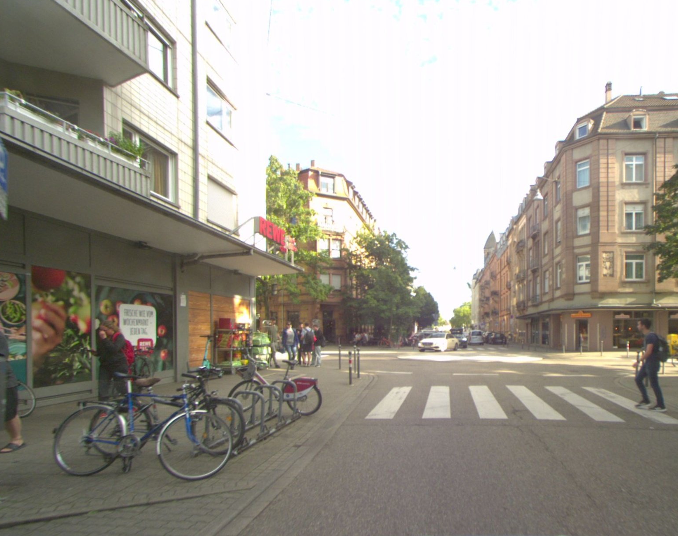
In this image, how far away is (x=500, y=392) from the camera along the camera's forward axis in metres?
9.02

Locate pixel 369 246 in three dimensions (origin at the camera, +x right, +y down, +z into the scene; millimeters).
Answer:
(3684, -2214, 43734)

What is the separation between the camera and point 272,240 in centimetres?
1294

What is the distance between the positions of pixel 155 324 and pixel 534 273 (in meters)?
37.1

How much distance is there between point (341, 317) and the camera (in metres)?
43.6

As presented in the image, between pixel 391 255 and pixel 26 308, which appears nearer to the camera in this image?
pixel 26 308

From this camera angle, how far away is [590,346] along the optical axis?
25.1 metres

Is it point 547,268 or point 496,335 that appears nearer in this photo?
point 547,268

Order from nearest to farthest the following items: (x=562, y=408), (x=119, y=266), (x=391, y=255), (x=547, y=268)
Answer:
(x=562, y=408)
(x=119, y=266)
(x=547, y=268)
(x=391, y=255)

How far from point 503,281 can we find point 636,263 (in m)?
37.0

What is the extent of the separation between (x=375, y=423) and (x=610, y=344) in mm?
25389

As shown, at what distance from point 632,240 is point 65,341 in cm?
3068

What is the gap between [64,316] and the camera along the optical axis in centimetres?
873

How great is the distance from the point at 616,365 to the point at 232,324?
607 inches

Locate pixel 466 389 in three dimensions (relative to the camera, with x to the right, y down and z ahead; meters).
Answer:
(3.43, 3.19, 9.94)

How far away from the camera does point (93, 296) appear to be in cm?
946

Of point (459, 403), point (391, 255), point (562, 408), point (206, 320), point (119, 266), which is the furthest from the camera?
point (391, 255)

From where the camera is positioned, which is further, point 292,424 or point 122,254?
point 122,254

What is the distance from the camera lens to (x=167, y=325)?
37.3 feet

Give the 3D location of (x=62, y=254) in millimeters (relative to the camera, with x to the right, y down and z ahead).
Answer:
(-4909, -123, 8902)

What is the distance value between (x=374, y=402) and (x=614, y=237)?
25232 mm

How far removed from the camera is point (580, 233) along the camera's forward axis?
27321mm

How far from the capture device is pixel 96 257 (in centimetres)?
959
